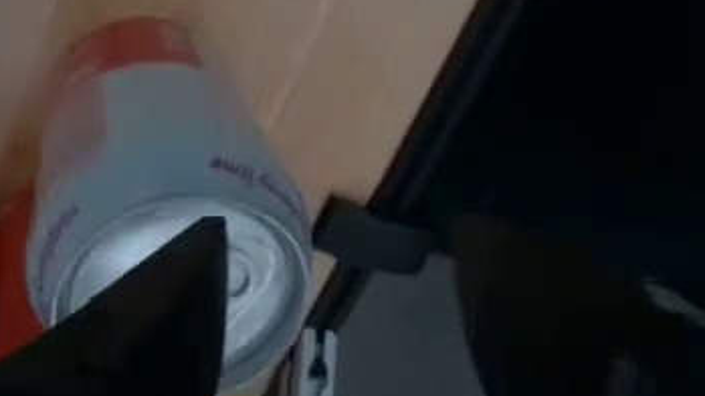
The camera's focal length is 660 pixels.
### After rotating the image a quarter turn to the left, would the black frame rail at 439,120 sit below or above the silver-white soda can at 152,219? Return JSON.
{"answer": "above"}

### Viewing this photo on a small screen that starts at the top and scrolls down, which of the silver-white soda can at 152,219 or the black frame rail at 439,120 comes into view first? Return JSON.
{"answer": "the black frame rail"}

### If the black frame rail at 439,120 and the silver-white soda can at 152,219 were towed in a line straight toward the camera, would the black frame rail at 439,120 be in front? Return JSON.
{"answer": "no"}

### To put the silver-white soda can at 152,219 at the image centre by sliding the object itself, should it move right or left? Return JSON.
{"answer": "right"}

